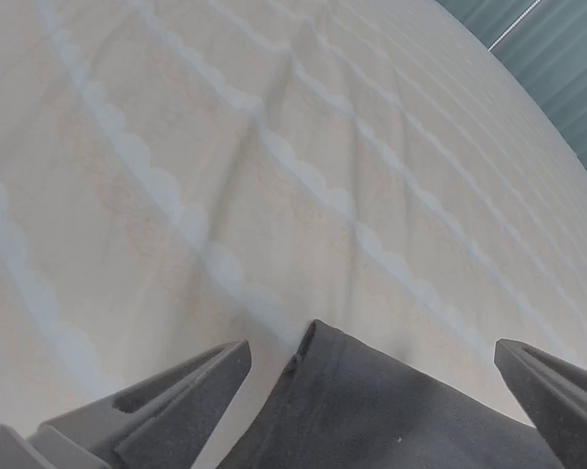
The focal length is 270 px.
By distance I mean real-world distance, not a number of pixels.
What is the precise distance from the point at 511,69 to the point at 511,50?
99mm

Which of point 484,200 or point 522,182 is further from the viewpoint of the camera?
point 522,182

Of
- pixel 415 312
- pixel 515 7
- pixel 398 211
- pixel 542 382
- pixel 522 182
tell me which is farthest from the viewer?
pixel 515 7

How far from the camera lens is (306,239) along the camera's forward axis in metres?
0.152

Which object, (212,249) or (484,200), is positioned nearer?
(212,249)

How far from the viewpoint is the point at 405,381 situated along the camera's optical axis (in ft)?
0.387

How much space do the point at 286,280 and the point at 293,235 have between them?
0.026 m

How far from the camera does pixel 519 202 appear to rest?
26.1cm

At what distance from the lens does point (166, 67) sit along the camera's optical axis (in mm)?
169

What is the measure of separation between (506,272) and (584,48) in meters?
1.441

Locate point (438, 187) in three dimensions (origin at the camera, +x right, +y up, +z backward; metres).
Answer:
(0.128, 0.042, -0.211)

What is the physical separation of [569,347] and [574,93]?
140.3 centimetres

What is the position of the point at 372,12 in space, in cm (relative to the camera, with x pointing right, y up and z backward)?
(11.3, 38.9, -36.1)

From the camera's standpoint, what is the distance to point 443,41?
1.514ft

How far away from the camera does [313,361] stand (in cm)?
12.1

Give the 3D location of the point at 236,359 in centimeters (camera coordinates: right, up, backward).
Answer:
(-2.2, -4.5, -9.5)

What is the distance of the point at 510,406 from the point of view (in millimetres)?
138

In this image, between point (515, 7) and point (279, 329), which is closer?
point (279, 329)

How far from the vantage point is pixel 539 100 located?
0.855 metres

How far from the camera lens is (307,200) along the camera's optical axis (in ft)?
0.530

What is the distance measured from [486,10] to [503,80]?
692 mm

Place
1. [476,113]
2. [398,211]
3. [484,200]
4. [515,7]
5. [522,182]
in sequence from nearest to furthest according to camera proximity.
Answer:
[398,211], [484,200], [522,182], [476,113], [515,7]

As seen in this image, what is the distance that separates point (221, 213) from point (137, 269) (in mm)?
49
